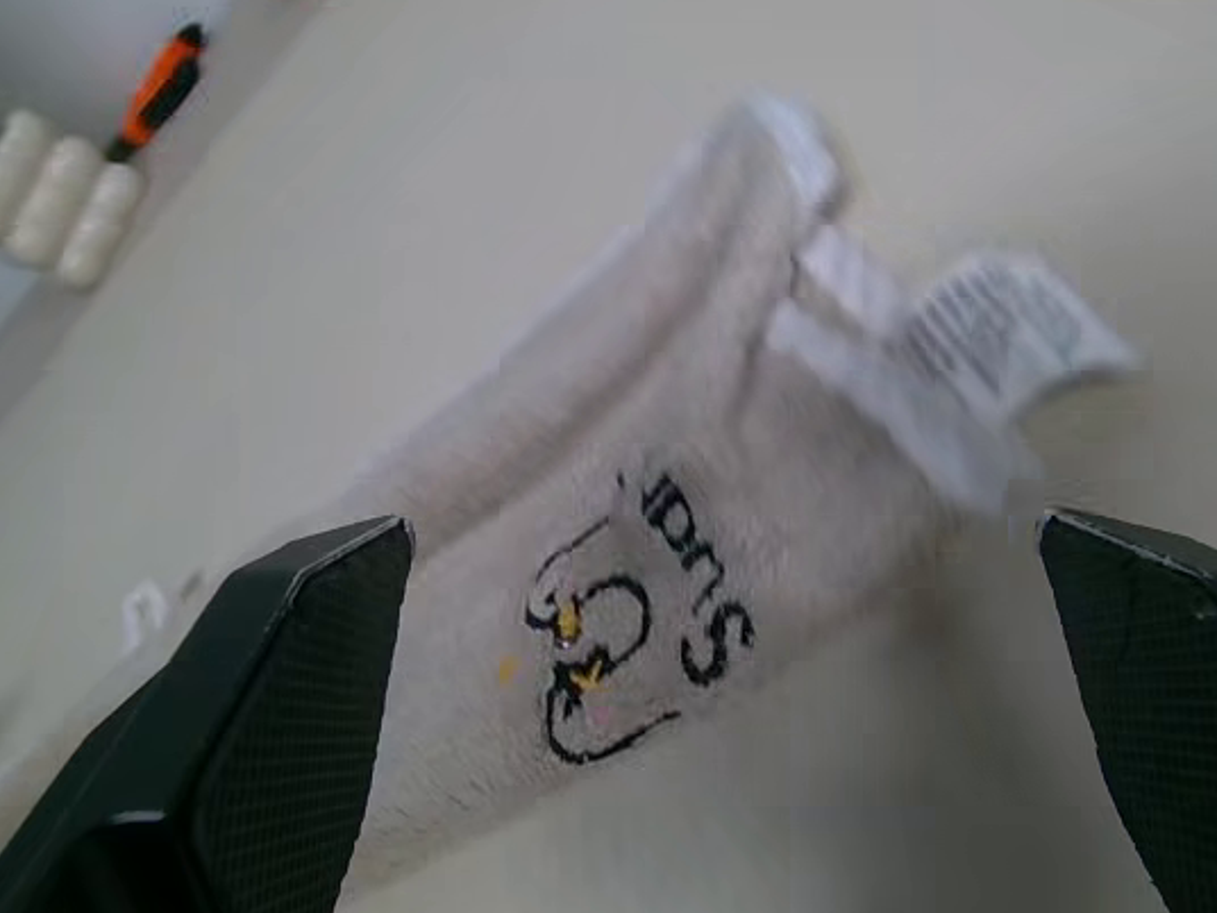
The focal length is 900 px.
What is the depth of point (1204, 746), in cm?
7.2
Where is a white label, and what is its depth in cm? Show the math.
Pixel: (1000, 330)
Endpoints: (963, 401), (1070, 290)
Span in pixels = √((1070 - 963)² + (401 - 290)²) = 154 px
Actual span ≈ 2.2 cm
Depth = focal length · actual span / span in pixels = 900 · 2.2 / 154 = 12.9 cm
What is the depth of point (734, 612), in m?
0.138
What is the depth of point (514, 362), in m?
0.204
